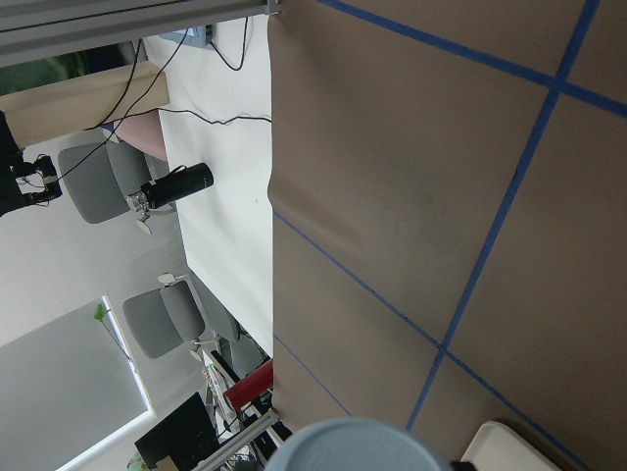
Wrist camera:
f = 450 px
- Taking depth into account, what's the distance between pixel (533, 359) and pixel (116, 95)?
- approx. 111.4 cm
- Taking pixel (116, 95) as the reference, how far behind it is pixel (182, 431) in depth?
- approx. 84.3 cm
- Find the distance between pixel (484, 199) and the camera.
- approx. 49.5 cm
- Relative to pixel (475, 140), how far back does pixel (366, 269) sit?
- approx. 24.3 cm
